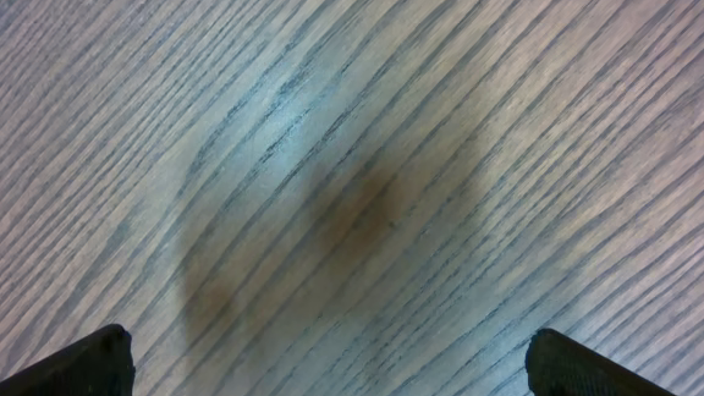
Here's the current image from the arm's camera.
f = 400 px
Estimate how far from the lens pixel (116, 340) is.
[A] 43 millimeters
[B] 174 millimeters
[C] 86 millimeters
C
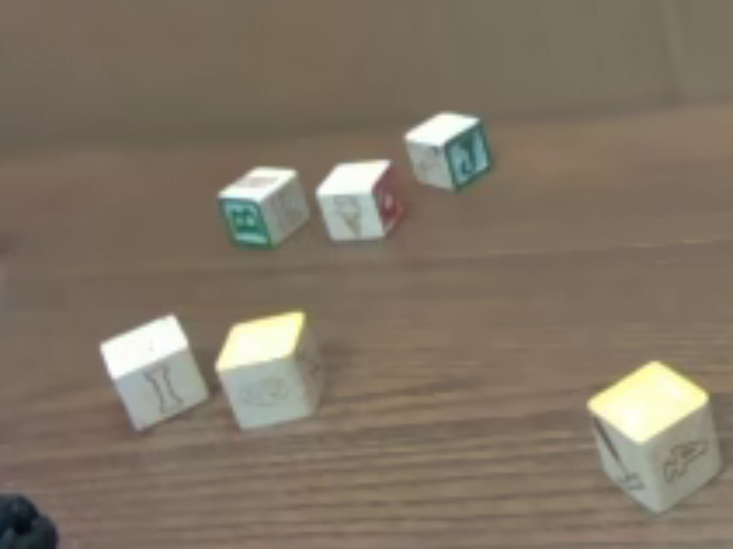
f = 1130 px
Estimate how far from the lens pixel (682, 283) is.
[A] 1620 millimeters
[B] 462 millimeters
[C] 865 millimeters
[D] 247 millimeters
B
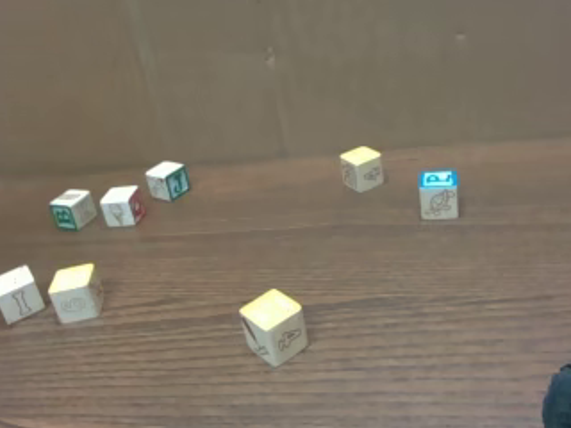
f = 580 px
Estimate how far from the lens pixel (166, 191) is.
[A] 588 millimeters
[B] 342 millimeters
A
